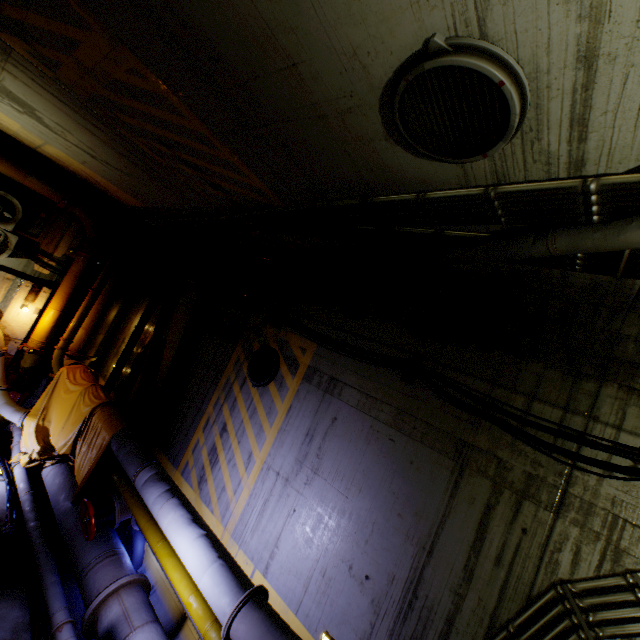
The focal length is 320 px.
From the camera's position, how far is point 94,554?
5.55 m

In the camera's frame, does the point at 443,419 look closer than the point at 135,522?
Yes

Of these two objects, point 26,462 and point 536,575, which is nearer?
point 536,575

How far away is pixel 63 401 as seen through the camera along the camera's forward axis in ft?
26.2

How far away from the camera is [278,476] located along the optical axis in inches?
215

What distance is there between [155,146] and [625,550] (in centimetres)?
728

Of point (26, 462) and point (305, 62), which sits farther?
point (26, 462)

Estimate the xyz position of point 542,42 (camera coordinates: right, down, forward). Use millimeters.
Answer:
(1067, -1330, 1534)

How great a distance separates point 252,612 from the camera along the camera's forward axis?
3.70 m

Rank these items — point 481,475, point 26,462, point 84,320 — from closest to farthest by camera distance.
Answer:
1. point 481,475
2. point 26,462
3. point 84,320

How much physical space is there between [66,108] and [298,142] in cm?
414

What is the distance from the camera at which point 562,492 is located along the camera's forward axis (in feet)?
11.3

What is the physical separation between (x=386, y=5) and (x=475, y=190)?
137cm

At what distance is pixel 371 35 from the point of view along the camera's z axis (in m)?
1.85

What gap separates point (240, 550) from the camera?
535cm

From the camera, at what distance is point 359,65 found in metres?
2.06

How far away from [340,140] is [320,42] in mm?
821

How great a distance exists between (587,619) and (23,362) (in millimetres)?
12174

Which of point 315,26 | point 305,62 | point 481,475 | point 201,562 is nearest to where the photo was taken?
point 315,26

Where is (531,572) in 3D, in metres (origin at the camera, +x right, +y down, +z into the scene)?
(2.23, 2.66, 3.37)

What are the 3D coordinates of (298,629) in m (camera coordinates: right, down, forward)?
(-0.30, 4.28, 4.43)

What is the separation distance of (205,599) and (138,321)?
25.1ft

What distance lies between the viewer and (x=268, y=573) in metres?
4.95
